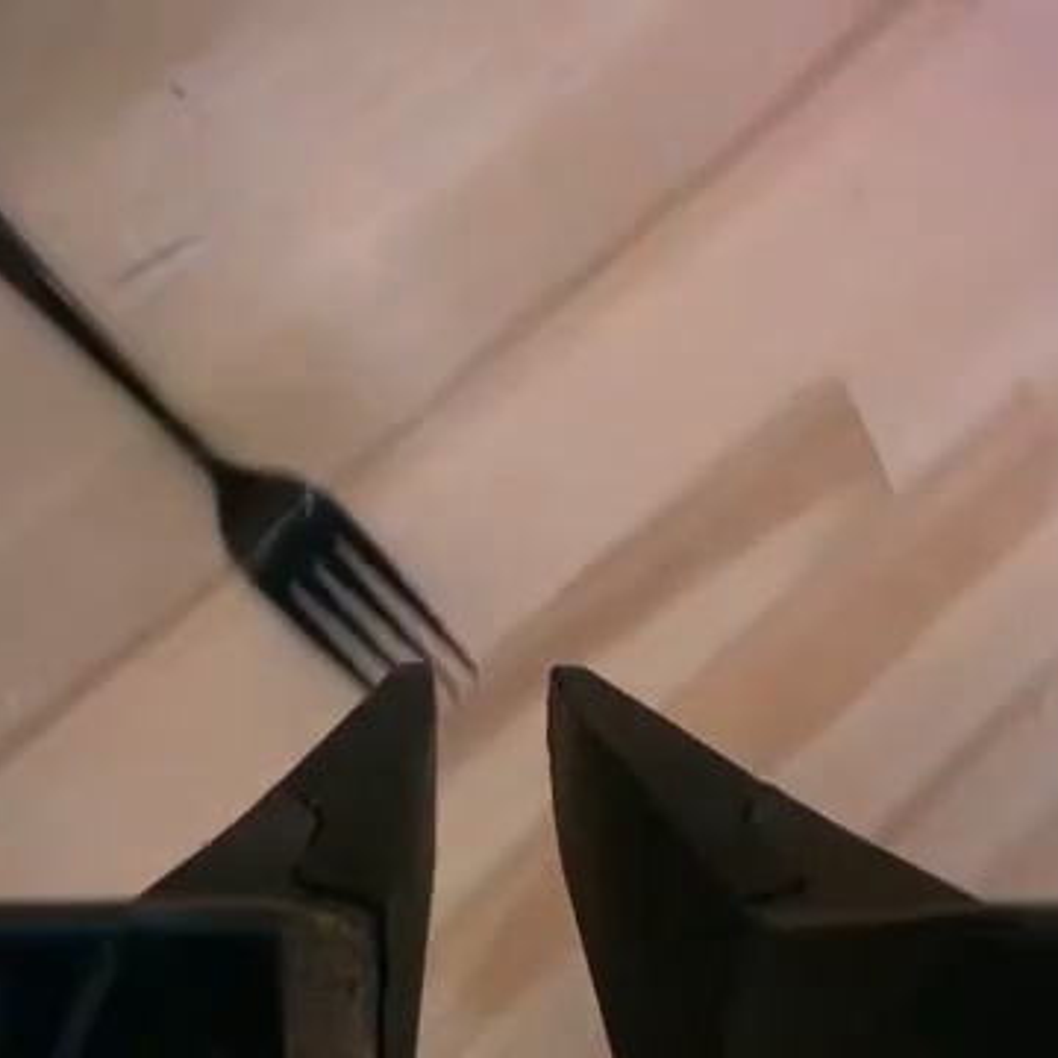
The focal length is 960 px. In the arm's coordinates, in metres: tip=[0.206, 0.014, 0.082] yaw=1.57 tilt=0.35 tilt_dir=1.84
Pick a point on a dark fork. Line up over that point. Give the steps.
Dark fork: at (271, 524)
Where the gripper would land: (313, 525)
Gap right in the image: about -0.008 m
Gap up in the image: about 0.001 m
Image right, in the arm's axes = (cos(yaw), sin(yaw)) = (cos(1.57), sin(1.57)) = (0.001, 1.000)
Image up, in the arm's axes = (-sin(yaw), cos(yaw)) = (-1.000, 0.001)
Move = gap right * image right + gap up * image up = -0.008 * (0.001, 1.000) + 0.001 * (-1.000, 0.001) = (-0.001, -0.008) m
Goal = tip + move = (0.206, 0.014) + (-0.001, -0.008) = (0.205, 0.006) m
Distance to move = sqrt((-0.001)^2 + (-0.008)^2) = 0.008 m
Already lined up (within 0.02 m)? 0.008 < 0.02, so yes
